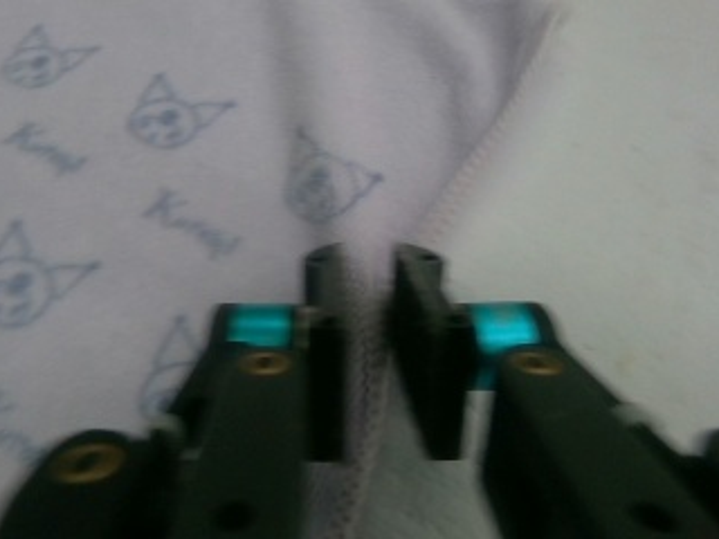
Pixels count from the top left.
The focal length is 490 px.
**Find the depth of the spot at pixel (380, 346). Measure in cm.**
roughly 9.3 centimeters

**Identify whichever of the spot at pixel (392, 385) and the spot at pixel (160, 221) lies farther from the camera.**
the spot at pixel (160, 221)

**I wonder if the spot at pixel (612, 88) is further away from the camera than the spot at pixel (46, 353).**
yes

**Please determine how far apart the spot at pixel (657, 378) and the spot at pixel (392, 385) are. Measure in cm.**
roughly 6.1 centimeters

